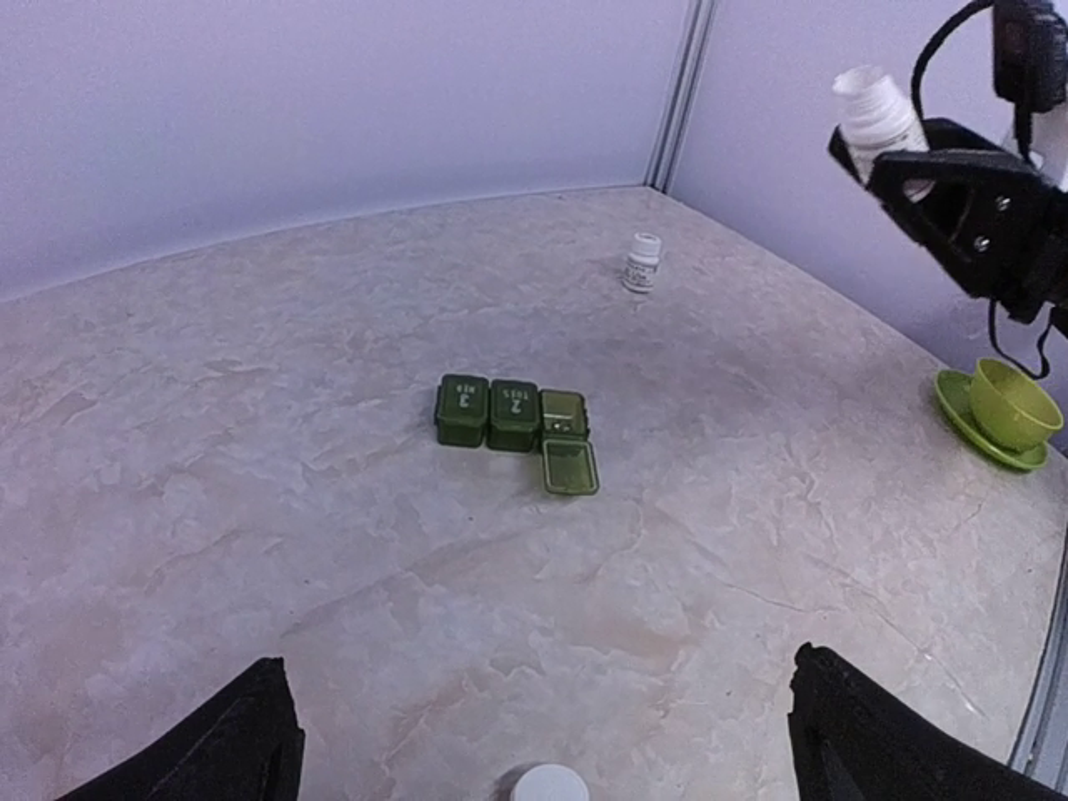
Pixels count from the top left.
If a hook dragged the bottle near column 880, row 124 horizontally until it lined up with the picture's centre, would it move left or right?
left
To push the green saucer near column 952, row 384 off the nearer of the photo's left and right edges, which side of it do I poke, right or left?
left
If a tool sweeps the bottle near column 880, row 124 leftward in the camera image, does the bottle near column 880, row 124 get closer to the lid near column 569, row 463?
yes
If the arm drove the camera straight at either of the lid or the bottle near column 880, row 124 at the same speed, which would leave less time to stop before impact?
the bottle
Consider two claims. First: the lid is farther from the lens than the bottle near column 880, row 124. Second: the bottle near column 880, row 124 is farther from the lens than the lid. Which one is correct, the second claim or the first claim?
the first claim
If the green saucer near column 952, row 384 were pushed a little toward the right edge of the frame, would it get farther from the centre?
yes
